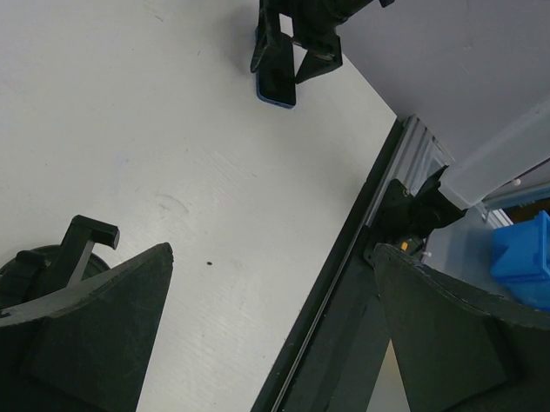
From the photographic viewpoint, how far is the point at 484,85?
666mm

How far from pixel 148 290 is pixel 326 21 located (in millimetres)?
444

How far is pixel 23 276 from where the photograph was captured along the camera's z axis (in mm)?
153

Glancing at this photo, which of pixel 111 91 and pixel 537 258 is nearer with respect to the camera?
pixel 111 91

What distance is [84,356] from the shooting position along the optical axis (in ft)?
0.270

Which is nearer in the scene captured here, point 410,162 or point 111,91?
point 111,91

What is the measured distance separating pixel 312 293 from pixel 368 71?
0.522 m

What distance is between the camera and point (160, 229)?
39.9 centimetres

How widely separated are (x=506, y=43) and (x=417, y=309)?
0.695m

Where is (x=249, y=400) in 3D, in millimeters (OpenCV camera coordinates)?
(-31, 231, 399)

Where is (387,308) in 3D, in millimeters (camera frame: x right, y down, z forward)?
(44, 40, 132)

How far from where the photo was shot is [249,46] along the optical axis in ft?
1.829

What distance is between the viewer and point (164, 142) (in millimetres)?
432

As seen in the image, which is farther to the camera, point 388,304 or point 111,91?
point 111,91

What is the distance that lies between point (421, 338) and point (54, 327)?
97mm

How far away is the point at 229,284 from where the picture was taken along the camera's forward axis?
426 mm

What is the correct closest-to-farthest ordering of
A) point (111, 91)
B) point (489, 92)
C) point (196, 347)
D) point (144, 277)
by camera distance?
1. point (144, 277)
2. point (196, 347)
3. point (111, 91)
4. point (489, 92)

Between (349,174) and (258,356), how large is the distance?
34.1 centimetres

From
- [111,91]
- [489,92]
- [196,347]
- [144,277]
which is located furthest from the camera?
[489,92]

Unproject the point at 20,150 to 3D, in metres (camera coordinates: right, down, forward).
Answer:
(-0.259, -0.056, 0.345)

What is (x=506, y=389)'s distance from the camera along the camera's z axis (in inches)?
2.54

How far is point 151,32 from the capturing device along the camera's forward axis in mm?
467

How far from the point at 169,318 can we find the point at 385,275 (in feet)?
1.009
